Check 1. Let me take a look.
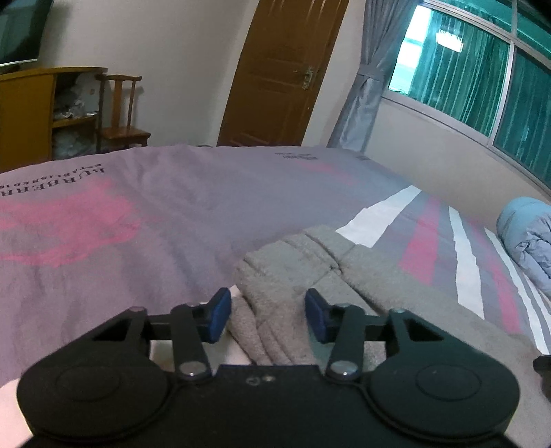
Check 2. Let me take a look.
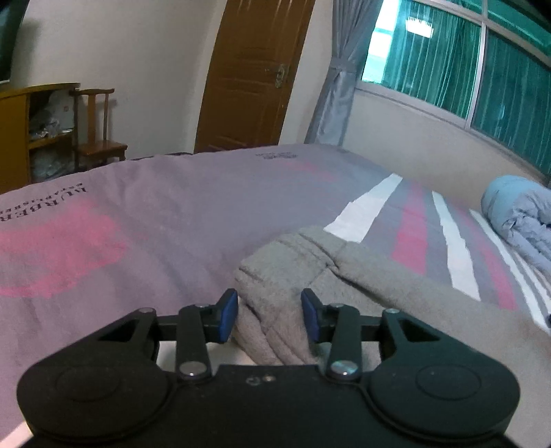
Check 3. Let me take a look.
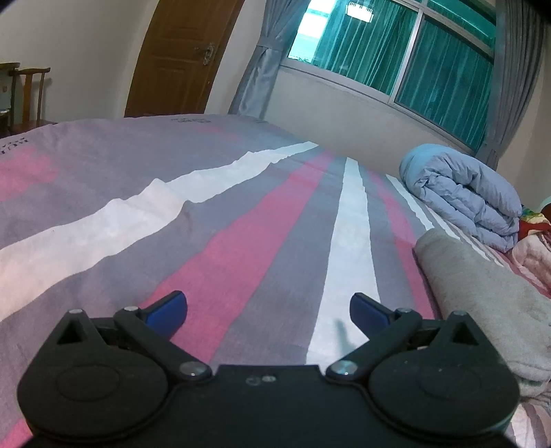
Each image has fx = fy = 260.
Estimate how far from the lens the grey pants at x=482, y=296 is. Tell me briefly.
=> Maybe 0.165 metres.
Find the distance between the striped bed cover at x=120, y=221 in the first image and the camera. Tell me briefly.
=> Somewhere near 0.212 metres.
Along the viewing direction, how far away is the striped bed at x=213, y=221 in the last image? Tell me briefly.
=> Depth: 0.235 metres.
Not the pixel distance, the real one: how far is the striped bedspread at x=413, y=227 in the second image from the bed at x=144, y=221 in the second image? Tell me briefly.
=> About 0.439 metres.
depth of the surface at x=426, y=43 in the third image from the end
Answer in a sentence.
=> It's about 1.098 metres away.
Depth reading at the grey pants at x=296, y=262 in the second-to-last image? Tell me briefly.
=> Roughly 0.182 metres from the viewpoint.
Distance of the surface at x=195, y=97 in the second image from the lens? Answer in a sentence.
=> The depth is 1.850 metres.
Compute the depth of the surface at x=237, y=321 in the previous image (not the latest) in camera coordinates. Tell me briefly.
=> Roughly 0.152 metres from the viewpoint.
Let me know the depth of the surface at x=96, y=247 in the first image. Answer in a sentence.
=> The depth is 0.174 metres.
